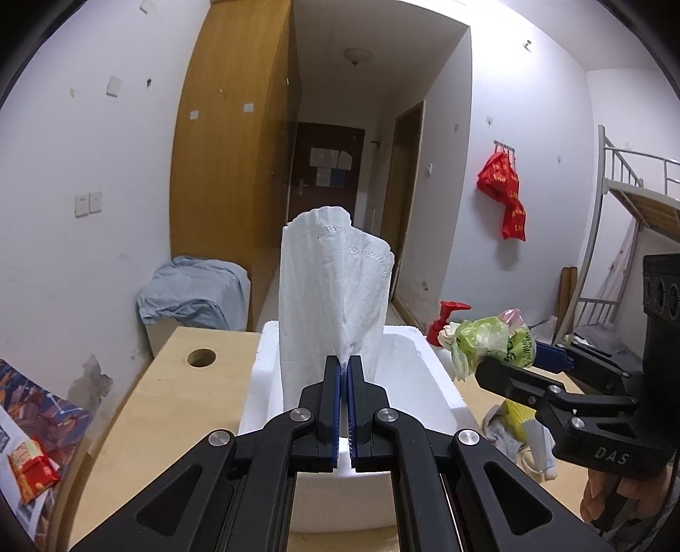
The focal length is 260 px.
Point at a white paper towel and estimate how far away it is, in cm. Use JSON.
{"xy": [336, 269], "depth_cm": 12.6}
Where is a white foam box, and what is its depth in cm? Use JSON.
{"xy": [343, 499], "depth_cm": 14.3}
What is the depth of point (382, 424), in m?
0.07
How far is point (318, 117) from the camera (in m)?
3.33
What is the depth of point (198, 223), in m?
1.44
